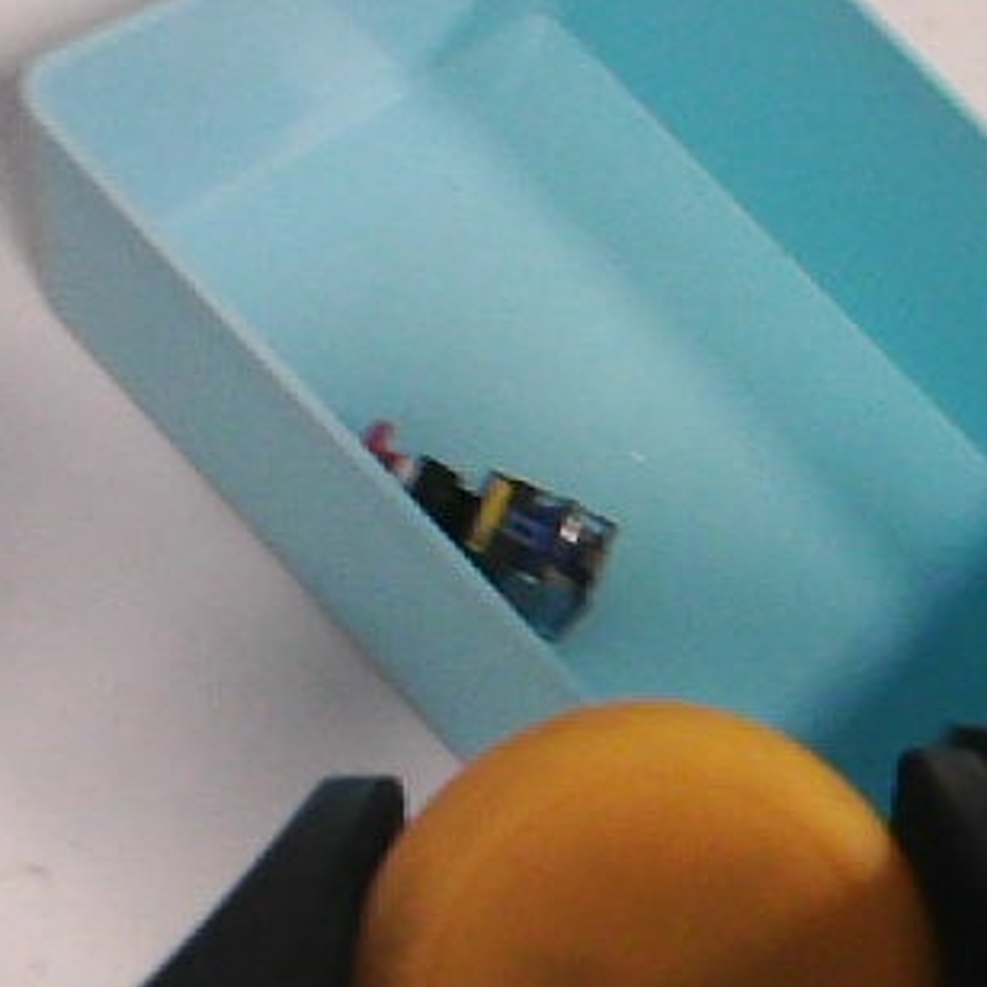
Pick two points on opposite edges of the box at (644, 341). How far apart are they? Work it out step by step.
Real size ≈ 24.6 cm
Endpoints: (350, 631), (921, 69)
Size in pixels = √((921 - 350)² + (631 - 69)²) = 801 px
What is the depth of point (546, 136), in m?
0.549
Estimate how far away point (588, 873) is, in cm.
8.9
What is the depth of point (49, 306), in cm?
46.1
